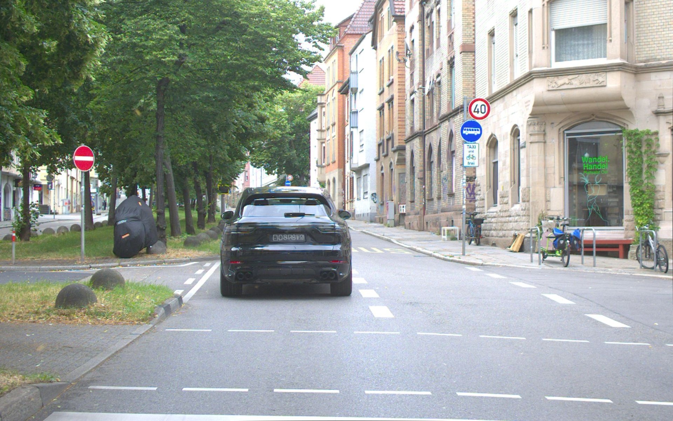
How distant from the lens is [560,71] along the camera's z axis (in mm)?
31966

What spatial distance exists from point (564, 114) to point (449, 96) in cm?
2031

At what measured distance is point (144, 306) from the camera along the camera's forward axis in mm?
14230

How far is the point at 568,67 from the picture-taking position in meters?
32.2

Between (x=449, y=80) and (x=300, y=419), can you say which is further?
(x=449, y=80)

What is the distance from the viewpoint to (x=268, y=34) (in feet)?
94.0

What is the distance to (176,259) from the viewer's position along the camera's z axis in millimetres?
28121

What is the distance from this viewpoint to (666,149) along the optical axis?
31190mm

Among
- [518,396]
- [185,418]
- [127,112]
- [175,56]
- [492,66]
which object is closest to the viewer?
[185,418]

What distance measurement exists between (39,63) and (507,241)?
2501 cm

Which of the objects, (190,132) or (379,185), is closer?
(190,132)

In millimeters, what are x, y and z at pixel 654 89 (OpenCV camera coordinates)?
(8364, -3017, 31399)

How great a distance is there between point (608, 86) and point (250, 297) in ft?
54.1

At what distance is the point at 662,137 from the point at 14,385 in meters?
25.4

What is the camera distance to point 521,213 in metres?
35.7

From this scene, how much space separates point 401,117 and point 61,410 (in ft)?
198

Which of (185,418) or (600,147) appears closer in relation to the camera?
(185,418)

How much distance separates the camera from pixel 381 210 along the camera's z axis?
256 ft

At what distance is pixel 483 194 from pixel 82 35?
106 ft

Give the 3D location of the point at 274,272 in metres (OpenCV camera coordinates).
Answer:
(-0.83, 0.93, 16.83)

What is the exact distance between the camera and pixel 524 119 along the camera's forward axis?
3534 cm

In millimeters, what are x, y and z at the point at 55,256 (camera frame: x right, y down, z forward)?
(-6711, 1214, 28898)

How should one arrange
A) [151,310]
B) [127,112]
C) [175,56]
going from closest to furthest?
1. [151,310]
2. [175,56]
3. [127,112]
